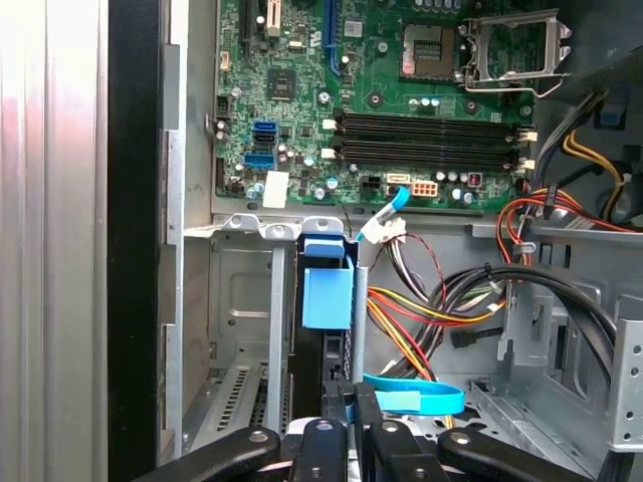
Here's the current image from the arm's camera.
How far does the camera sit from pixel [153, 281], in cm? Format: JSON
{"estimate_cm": 15.0}

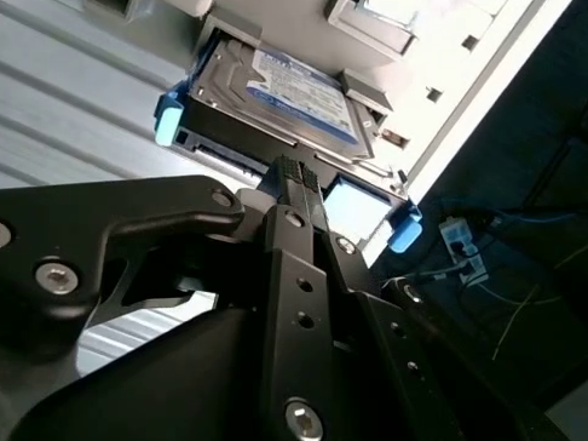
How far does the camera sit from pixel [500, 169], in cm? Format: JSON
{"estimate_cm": 126.2}

